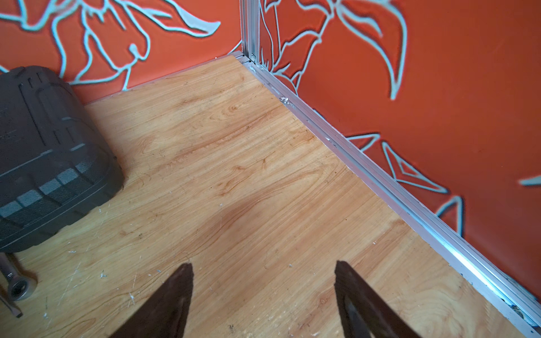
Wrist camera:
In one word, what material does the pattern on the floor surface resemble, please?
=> Wood
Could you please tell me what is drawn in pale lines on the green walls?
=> The walls are orange-red, not green.
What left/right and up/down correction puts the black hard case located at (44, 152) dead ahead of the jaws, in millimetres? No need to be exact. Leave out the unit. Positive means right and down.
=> -243, -7
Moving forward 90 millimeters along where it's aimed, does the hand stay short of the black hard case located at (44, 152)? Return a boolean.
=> true
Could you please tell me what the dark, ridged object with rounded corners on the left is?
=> It looks like a black hard plastic case.
